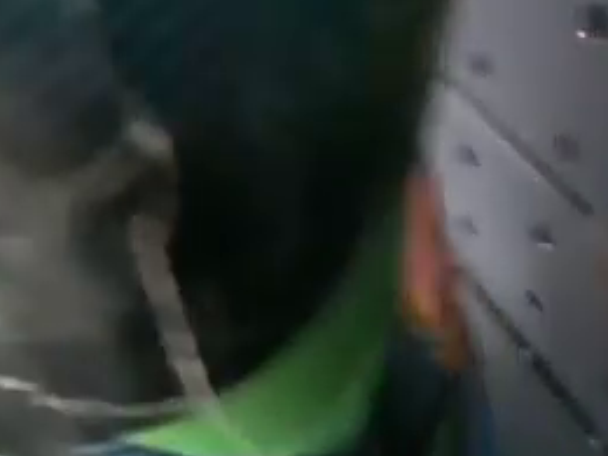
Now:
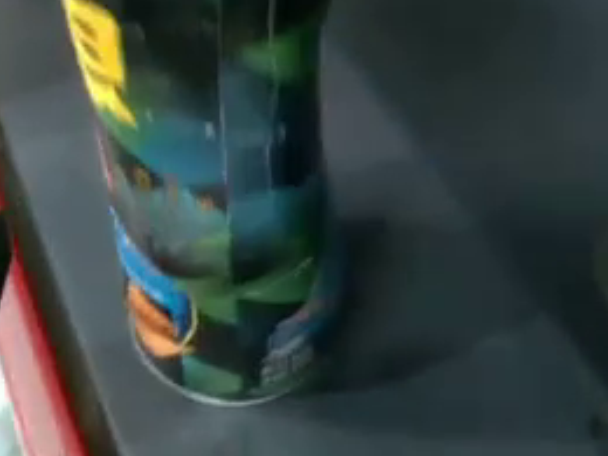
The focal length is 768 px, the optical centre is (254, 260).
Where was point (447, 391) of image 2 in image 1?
out of view
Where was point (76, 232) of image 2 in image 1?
out of view
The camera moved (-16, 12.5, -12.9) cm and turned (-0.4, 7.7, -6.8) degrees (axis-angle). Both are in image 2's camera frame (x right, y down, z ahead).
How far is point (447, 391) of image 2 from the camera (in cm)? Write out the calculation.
Same point in image 1: out of view, so can't triangulate
Depth by eye ≈ 24.0 cm
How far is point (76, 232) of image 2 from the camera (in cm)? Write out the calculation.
Same point in image 1: out of view, so can't triangulate
Depth by eye ≈ 26.8 cm
